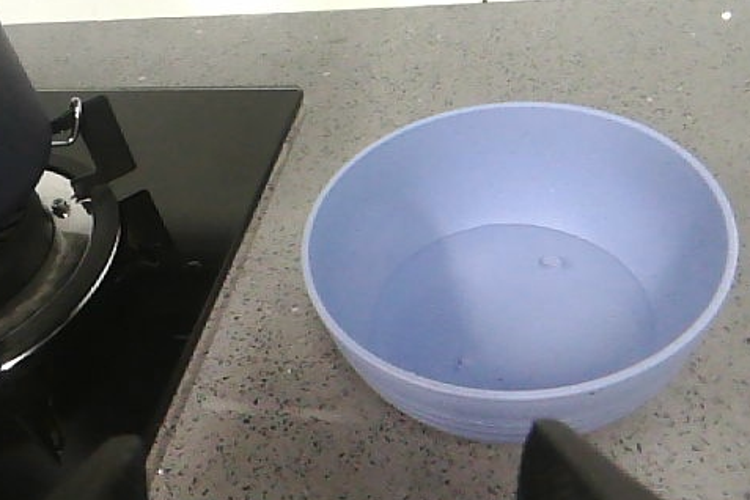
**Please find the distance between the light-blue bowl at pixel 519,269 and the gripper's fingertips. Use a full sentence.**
The light-blue bowl at pixel 519,269 is located 9.3 in from the end effector's fingertips.

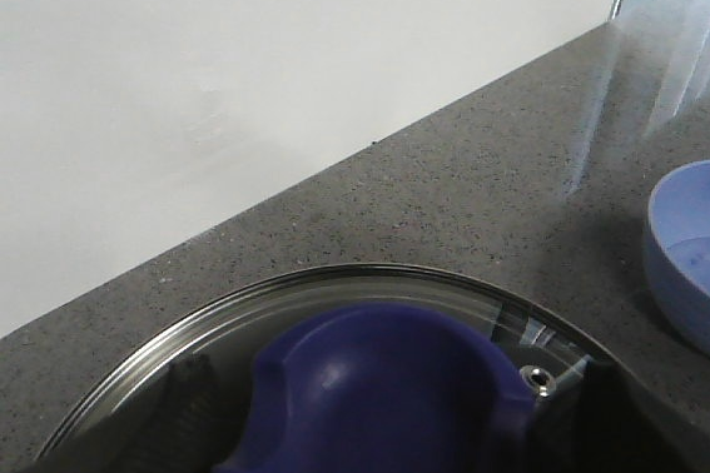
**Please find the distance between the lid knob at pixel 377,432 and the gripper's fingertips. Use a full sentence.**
The lid knob at pixel 377,432 is located 0.3 in from the end effector's fingertips.

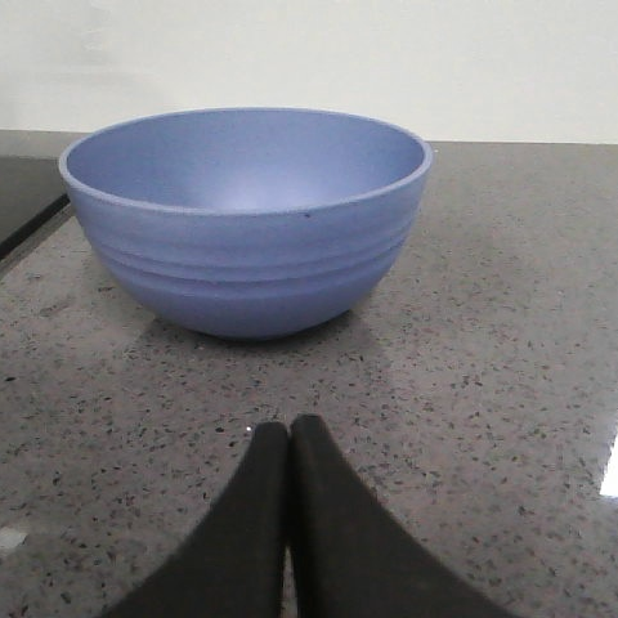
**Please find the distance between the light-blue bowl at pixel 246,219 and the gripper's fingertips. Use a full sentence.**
The light-blue bowl at pixel 246,219 is located 3.8 in from the end effector's fingertips.

